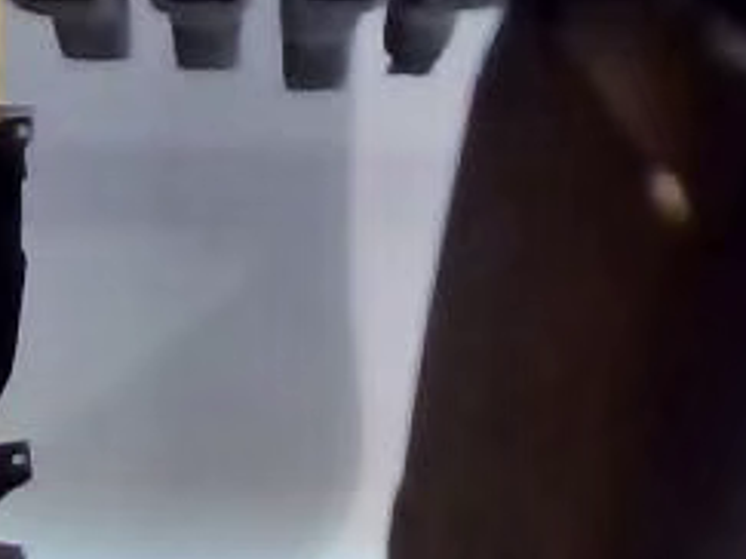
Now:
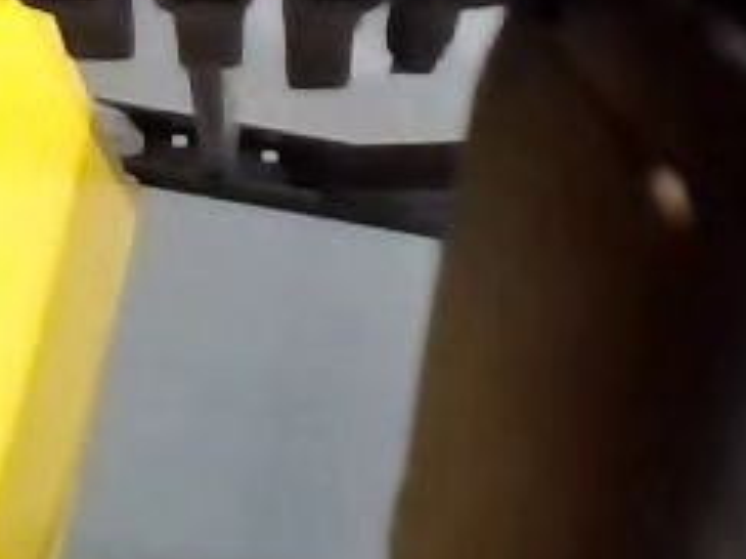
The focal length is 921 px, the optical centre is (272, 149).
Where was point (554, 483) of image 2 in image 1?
on the gripper
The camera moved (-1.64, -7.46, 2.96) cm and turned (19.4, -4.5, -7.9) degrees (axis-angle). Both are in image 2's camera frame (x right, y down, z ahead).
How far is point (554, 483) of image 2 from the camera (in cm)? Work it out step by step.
Same point in image 1: it moves with the camera, so can't triangulate
Estimated depth ≈ 6.0 cm
